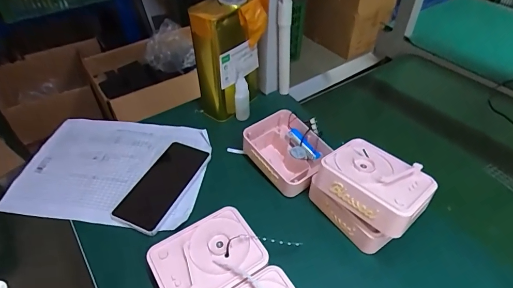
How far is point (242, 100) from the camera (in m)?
0.60
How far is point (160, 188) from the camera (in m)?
0.51
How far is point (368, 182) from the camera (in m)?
0.41
